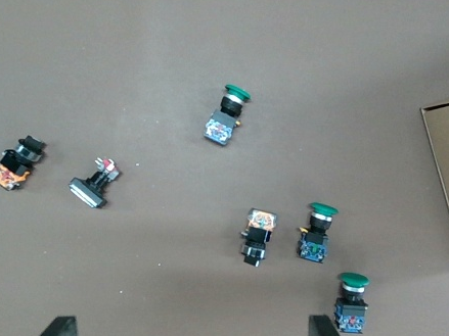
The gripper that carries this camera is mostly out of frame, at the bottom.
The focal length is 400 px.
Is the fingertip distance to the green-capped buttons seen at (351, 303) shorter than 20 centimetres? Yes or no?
no
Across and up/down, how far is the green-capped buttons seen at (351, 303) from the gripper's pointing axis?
right: 19.6 centimetres and down: 14.6 centimetres
